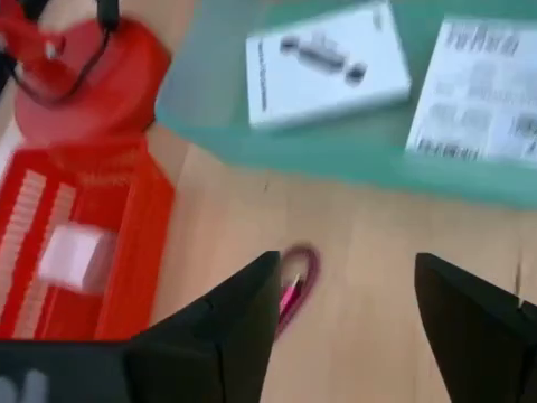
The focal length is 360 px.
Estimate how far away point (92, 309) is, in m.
0.25
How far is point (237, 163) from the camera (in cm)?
26.4
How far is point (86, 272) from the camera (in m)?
0.23
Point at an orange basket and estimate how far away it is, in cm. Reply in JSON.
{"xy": [95, 184], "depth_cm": 28.2}
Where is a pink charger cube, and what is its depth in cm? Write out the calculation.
Location: (75, 262)
Opposite edges: (69, 288), (85, 225)
Apparent size = sqrt((85 - 69)**2 + (288 - 225)**2) = 65 px
Real size ~ 4.1 cm
Depth = focal length * real size / apparent size = 360 * 4.1 / 65 = 22.7 cm
